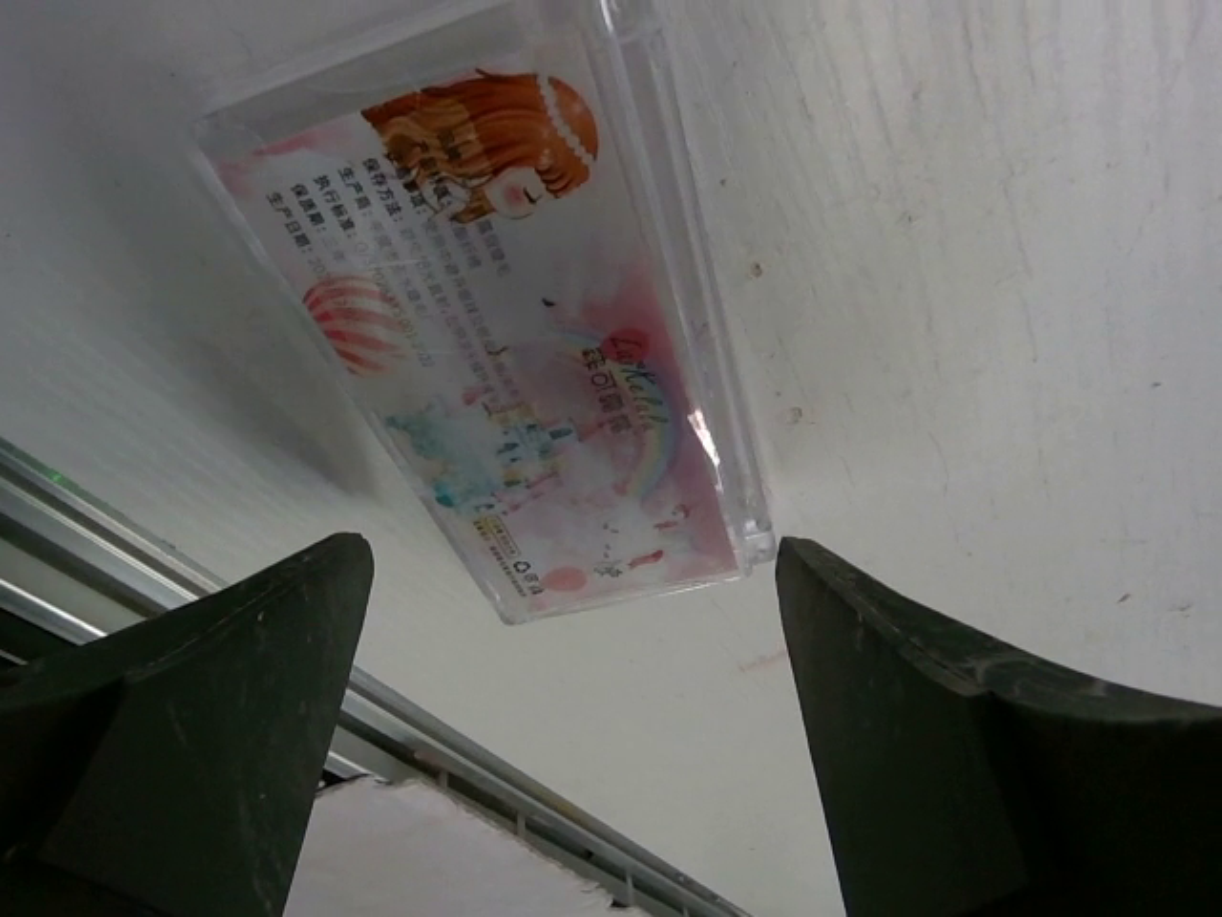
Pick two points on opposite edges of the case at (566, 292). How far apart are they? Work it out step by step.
Actual size ≈ 6.4 cm
Edge pixels: (321, 346), (707, 262)
Size in pixels = sqrt((707 - 321)^2 + (346 - 262)^2) = 395 px
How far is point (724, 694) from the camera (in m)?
0.23
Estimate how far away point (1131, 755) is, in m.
0.05
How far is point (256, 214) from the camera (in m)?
0.10
